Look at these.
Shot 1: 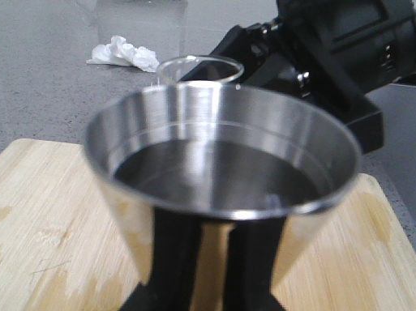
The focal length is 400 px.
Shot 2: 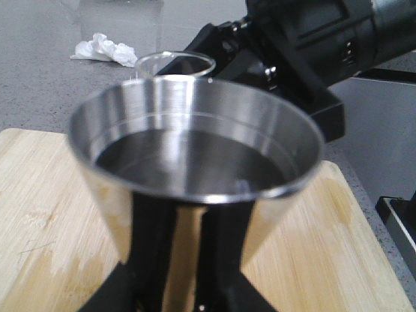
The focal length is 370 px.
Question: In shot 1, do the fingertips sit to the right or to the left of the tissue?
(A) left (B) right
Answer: B

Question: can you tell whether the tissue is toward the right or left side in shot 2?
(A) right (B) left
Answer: B

